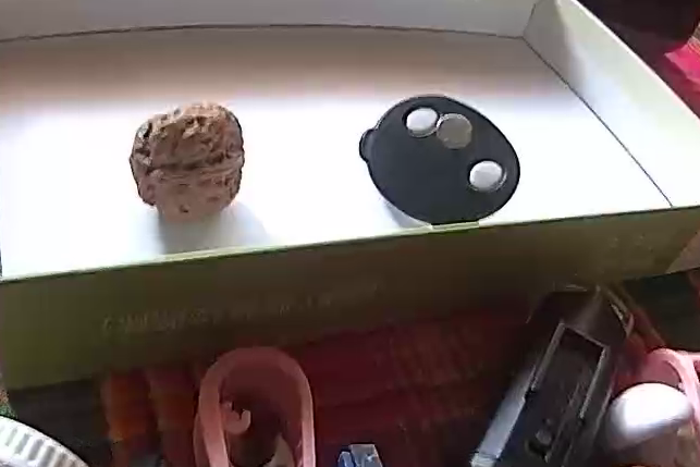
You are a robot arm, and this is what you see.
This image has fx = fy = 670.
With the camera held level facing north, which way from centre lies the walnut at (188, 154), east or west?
West

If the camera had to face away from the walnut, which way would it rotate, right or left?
Right

